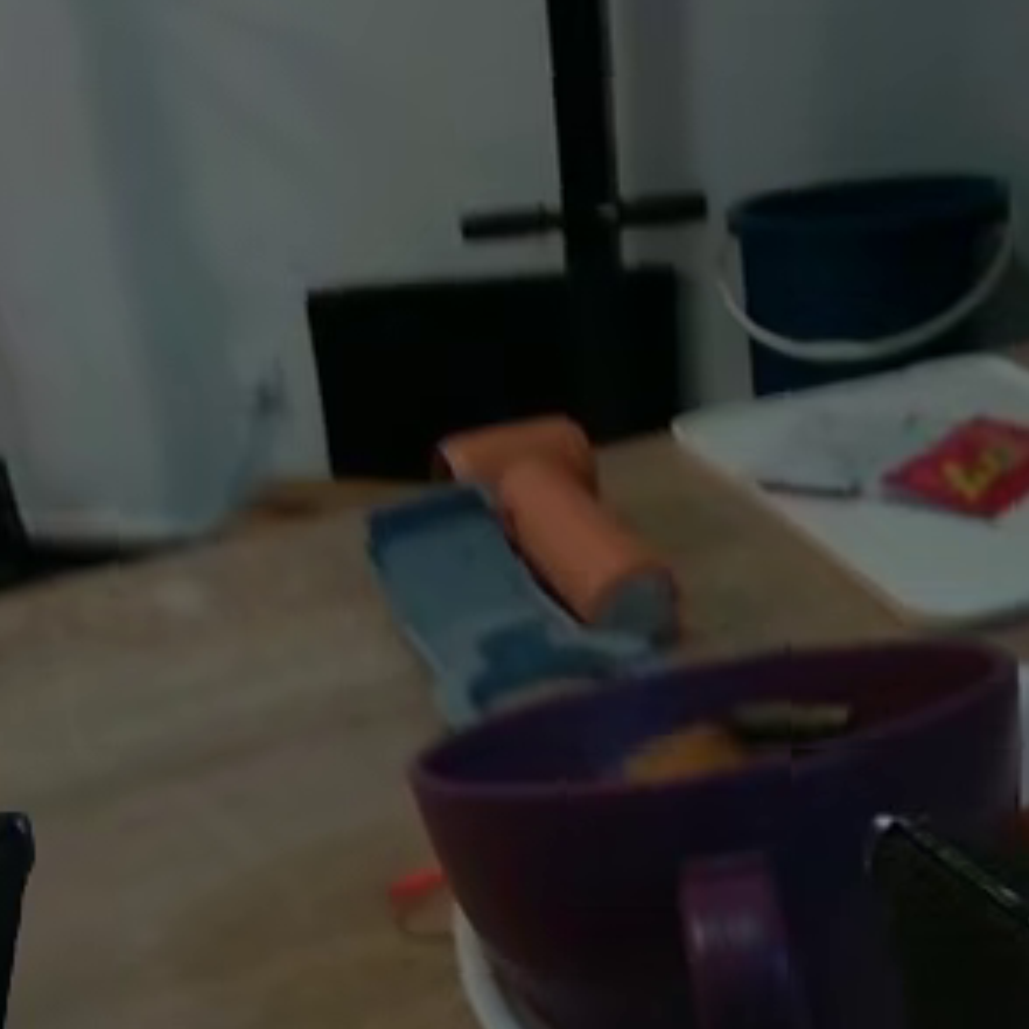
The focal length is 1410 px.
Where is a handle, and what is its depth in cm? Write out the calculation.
Pixel: (736, 978)
Opposite edges: (694, 993), (801, 975)
Size in the image = sqrt((801 - 694)^2 + (993 - 975)^2) = 109 px
Actual size ≈ 1.3 cm
Distance = focal length * actual size / size in the image = 1410 * 1.3 / 109 = 16.8 cm
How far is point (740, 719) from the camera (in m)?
0.26
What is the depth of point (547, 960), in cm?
21.3
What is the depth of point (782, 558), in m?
0.50
